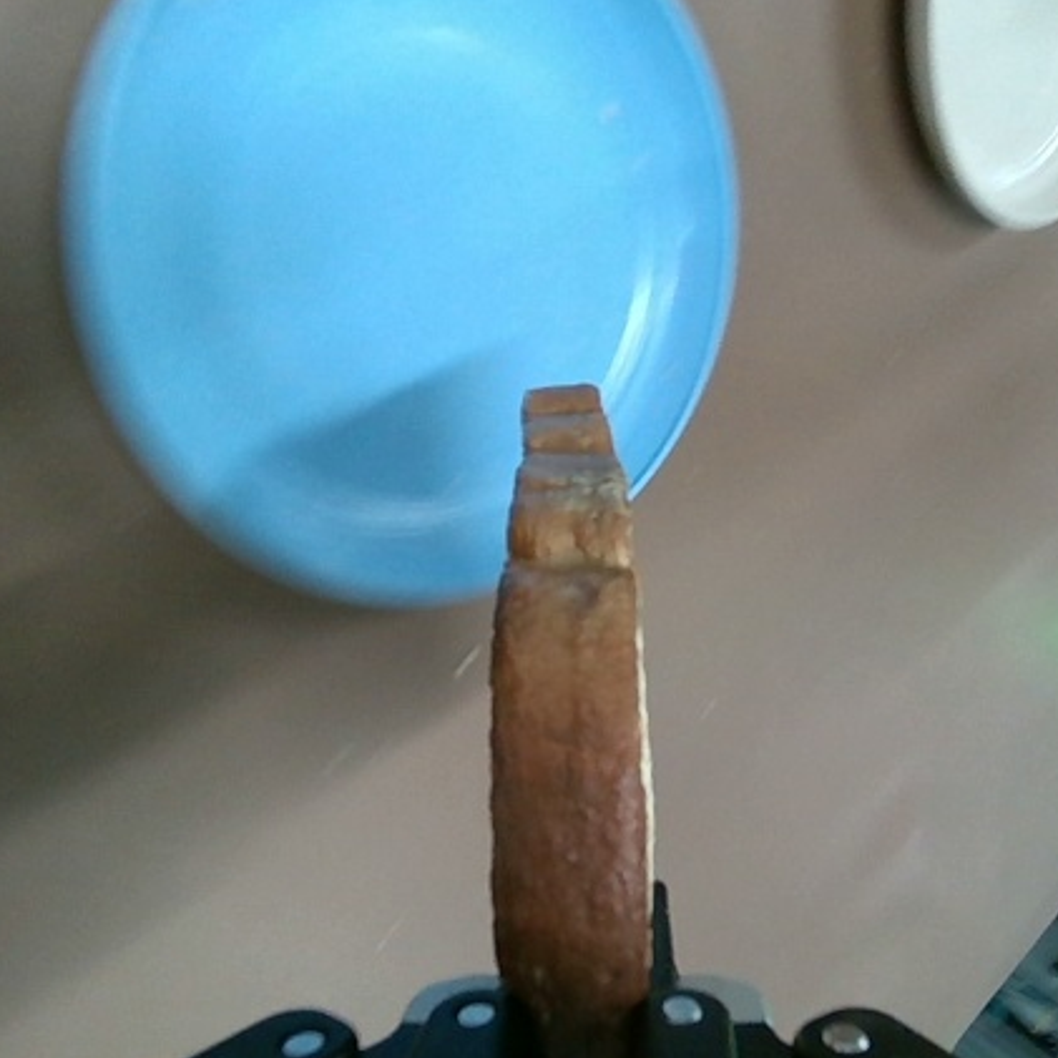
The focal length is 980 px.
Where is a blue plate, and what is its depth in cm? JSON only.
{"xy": [388, 192], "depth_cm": 27.0}
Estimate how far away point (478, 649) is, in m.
0.352
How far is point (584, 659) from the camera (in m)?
0.114
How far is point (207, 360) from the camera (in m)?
0.247
